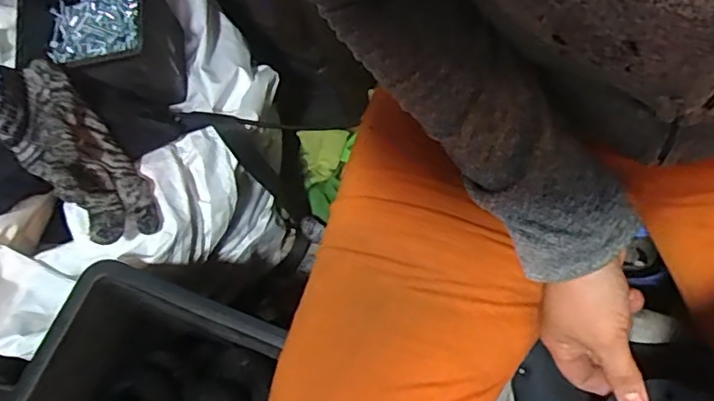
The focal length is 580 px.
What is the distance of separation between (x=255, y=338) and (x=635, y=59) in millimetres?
380

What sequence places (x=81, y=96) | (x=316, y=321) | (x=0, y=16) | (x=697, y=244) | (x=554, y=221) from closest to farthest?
(x=554, y=221)
(x=316, y=321)
(x=697, y=244)
(x=81, y=96)
(x=0, y=16)

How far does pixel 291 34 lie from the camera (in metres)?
0.824

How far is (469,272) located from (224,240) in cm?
37.6

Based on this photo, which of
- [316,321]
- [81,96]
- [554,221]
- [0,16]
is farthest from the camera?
[0,16]

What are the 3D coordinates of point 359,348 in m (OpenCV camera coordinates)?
(0.002, 0.093, 0.356)

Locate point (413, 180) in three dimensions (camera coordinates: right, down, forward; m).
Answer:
(0.040, -0.014, 0.408)

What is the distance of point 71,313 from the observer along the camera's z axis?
0.522m

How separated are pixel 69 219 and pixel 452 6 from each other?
45.6cm

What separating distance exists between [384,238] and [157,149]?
1.087 ft

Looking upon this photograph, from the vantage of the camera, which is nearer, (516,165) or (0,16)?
(516,165)

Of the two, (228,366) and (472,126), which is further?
(228,366)

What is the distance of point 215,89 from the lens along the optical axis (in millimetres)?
663

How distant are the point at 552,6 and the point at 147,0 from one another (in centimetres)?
49.0

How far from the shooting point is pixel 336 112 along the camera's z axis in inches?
33.67

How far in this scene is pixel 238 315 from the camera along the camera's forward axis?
0.502 metres

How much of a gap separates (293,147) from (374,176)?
0.395 metres

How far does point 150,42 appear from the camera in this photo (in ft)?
1.970

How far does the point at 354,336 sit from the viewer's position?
1.180ft

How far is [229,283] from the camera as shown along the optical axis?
72.0cm

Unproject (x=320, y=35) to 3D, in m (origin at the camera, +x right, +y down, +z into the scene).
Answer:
(-0.050, -0.227, 0.808)

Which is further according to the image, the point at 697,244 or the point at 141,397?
the point at 141,397

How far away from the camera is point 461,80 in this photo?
13.82 inches
